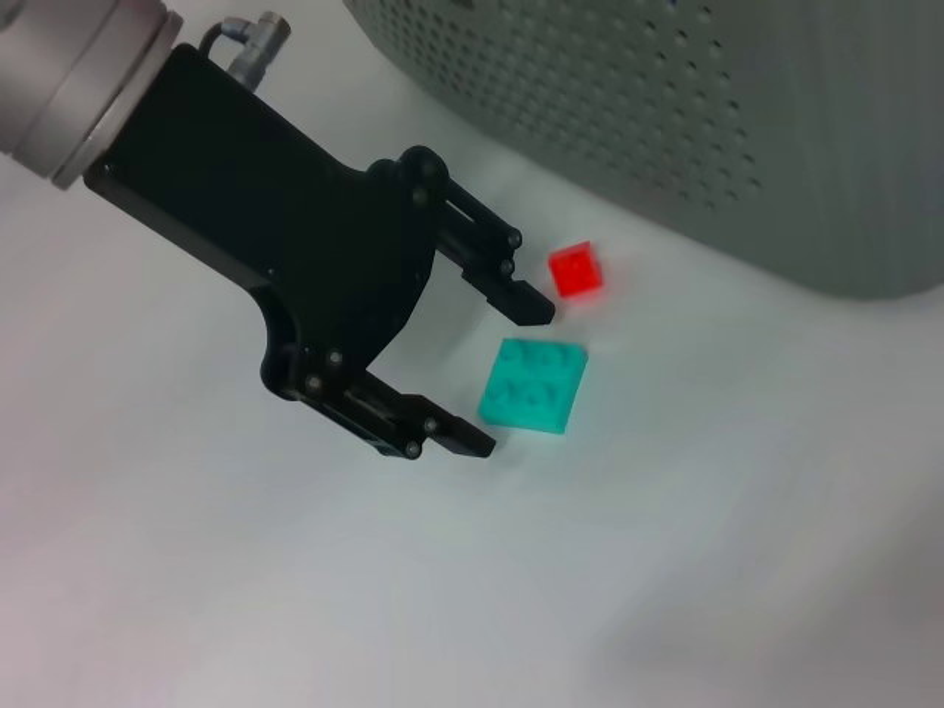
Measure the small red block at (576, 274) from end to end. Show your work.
Physical size ~ 1.8 cm
Endpoints: (568, 248), (583, 294)
Apparent size = sqrt((583 - 568)**2 + (294 - 248)**2) = 48 px
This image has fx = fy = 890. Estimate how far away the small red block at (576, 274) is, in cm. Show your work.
Depth = focal length * physical size / apparent size = 890 * 1.8 / 48 = 33.4 cm
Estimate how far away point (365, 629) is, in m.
0.306
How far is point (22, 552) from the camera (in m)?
0.399
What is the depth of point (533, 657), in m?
0.275
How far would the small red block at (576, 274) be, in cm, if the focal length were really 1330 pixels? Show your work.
Depth = focal length * physical size / apparent size = 1330 * 1.8 / 48 = 49.9 cm
